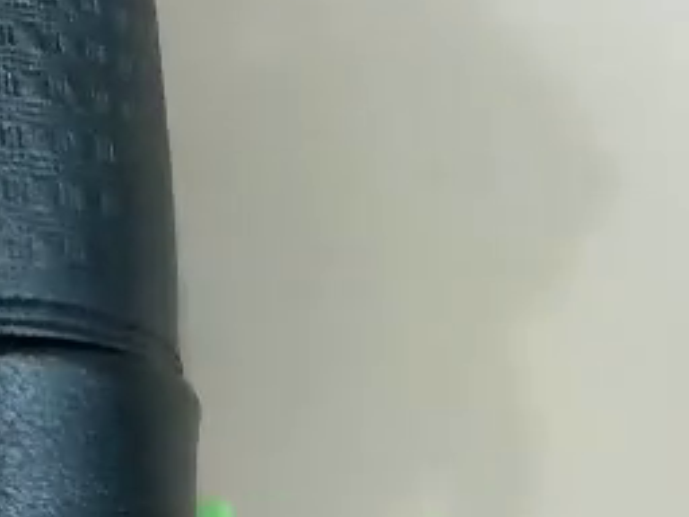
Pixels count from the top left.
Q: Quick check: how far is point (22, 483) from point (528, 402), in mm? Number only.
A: 131
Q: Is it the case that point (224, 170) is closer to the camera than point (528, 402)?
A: yes
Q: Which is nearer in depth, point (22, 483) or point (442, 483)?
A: point (22, 483)
